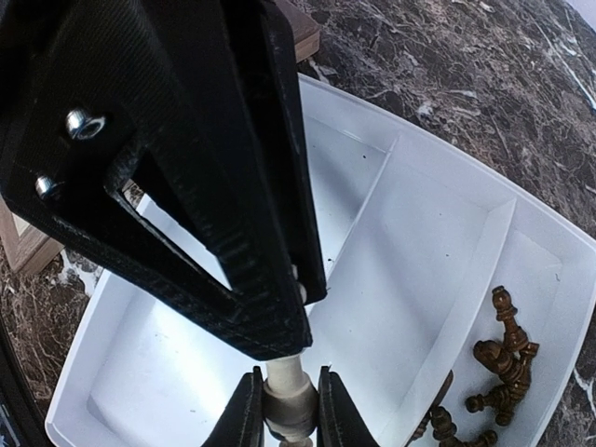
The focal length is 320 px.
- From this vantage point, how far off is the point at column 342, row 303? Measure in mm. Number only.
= 178
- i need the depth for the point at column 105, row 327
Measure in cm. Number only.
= 16.6
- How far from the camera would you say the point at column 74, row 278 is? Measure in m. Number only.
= 0.193
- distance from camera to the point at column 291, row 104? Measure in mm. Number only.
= 69
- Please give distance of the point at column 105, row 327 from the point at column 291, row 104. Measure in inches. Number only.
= 6.8
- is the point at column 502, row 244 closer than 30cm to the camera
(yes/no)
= Yes
